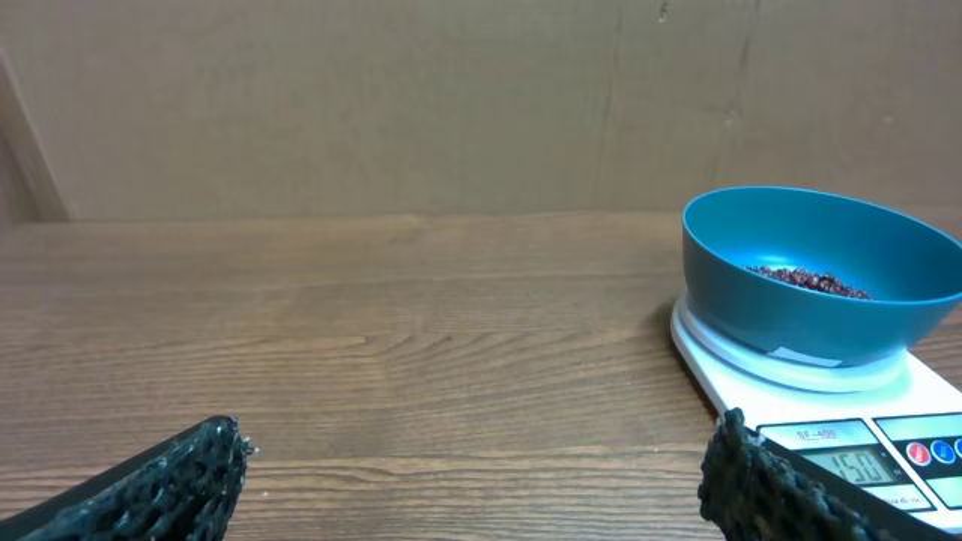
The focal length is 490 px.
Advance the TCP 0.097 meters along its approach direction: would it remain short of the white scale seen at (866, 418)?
yes

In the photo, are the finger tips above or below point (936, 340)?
below

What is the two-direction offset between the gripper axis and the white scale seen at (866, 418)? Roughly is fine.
right 0.23 meters, down 0.13 meters

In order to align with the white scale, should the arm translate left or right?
right

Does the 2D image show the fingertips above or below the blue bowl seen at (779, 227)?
below

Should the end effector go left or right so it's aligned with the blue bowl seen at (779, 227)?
right

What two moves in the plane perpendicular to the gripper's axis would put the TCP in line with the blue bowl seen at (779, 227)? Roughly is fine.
right 0.24 meters, down 0.07 meters

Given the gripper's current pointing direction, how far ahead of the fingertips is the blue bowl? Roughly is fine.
approx. 0.31 meters

